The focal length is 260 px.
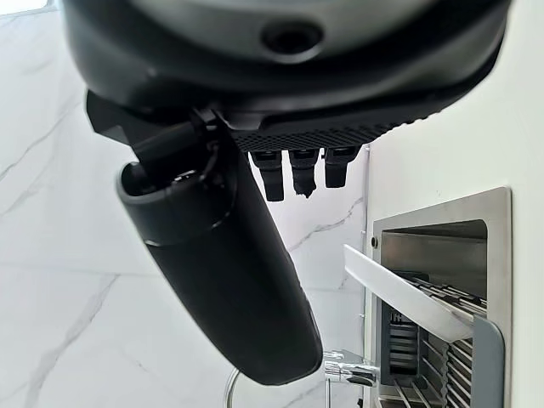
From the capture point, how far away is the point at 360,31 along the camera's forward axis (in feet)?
0.141

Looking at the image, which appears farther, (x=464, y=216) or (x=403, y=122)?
(x=464, y=216)

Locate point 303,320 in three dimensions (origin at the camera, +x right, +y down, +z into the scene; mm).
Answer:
(11, 34, 82)

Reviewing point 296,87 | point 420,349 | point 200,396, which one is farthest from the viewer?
point 200,396

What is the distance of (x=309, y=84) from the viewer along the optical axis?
0.164ft

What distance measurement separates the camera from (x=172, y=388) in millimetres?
627

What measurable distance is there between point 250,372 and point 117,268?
0.726 meters

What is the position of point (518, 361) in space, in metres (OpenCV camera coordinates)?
(0.163, 0.098, 0.166)

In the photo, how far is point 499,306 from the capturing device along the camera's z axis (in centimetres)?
18.6

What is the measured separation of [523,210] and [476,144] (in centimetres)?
7.9

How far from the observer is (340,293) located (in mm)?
611

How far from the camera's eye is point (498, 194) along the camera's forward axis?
7.46 inches

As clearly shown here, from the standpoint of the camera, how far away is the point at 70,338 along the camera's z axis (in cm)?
66.3

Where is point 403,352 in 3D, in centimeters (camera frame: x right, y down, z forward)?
(22.6, 23.8, 43.7)

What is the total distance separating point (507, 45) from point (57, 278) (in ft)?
3.106

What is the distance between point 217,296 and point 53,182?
0.899 m

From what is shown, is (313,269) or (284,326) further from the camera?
(313,269)

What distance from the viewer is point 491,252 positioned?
0.642ft

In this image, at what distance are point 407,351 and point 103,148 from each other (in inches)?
34.27

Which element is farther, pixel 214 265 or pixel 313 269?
pixel 313 269

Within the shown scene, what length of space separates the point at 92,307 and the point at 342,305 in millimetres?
638

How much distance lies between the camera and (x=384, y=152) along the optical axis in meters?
0.509

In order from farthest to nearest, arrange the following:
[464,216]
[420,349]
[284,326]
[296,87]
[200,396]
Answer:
[200,396] > [420,349] > [464,216] > [284,326] > [296,87]
